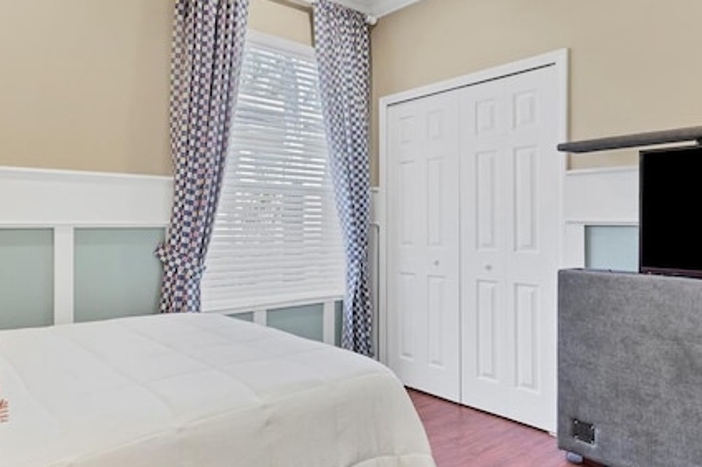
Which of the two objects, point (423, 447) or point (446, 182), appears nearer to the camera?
point (423, 447)

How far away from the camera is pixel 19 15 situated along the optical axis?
2282mm

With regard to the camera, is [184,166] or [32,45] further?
[184,166]

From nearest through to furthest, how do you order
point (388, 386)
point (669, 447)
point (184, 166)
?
point (388, 386) → point (669, 447) → point (184, 166)

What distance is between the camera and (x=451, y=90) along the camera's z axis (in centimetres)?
343

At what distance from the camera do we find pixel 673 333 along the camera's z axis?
2287mm

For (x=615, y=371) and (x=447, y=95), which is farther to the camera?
(x=447, y=95)

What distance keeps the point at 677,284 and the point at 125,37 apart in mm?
2776

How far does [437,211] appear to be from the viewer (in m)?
3.51

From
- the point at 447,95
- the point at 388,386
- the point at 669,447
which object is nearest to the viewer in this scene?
the point at 388,386

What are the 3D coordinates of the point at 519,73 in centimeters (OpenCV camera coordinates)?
(92, -90, 314)

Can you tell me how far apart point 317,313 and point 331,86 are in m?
1.53

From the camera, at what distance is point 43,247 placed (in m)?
2.35

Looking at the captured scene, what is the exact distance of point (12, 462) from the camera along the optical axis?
0.90 m

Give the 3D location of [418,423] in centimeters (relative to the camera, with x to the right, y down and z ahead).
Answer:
(19, 57, 160)

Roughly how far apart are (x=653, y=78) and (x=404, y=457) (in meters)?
2.19

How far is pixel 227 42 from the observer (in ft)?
9.49

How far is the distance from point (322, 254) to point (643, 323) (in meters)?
1.89

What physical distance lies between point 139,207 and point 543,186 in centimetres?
218

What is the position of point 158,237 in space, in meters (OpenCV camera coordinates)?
(-1.06, 0.02, 2.76)

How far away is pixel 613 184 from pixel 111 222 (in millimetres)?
2493

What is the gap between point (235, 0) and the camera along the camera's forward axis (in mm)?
2930

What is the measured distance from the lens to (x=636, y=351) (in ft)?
7.84
